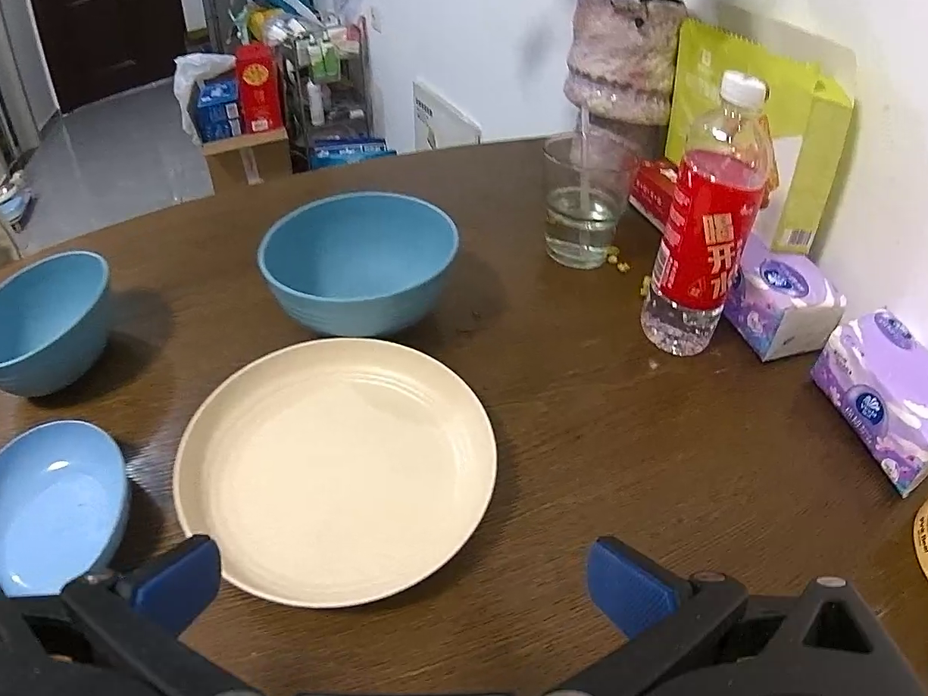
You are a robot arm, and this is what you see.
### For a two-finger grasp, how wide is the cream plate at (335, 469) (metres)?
My estimate is 0.200m.

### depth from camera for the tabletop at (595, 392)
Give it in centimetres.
I'd estimate 40.3cm.

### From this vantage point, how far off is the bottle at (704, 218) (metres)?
Somewhere near 0.330m.

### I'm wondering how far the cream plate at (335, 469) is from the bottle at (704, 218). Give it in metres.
Approximately 0.303m.

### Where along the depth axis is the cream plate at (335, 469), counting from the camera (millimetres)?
The depth is 362mm.

